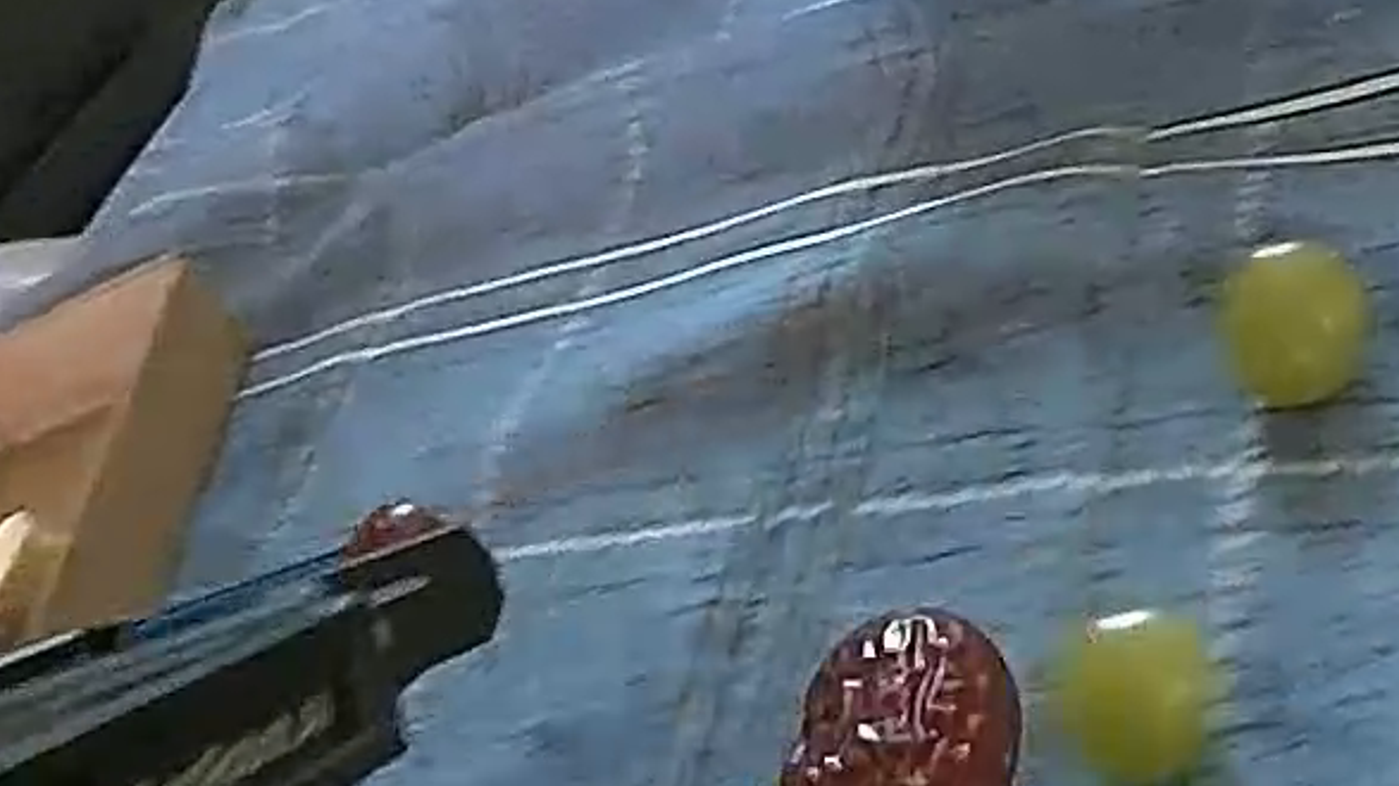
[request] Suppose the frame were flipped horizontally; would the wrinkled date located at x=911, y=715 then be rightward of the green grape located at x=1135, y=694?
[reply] Yes.
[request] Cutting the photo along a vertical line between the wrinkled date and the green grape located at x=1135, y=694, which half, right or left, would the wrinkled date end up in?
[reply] Left.
